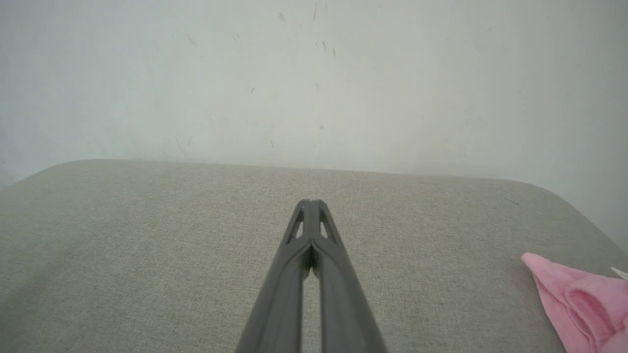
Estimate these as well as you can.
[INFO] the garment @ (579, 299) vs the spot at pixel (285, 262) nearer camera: The spot at pixel (285, 262)
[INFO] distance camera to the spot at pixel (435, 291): 22.7 cm
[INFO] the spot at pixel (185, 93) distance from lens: 56.3 cm
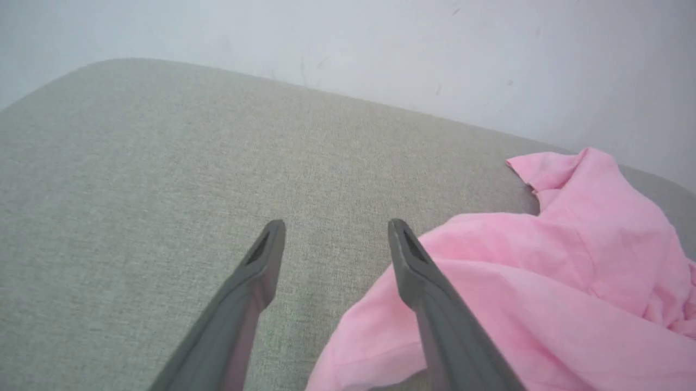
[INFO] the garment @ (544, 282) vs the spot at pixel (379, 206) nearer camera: The garment @ (544, 282)
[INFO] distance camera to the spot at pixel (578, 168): 25.2 cm
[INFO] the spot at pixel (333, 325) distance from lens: 15.5 cm
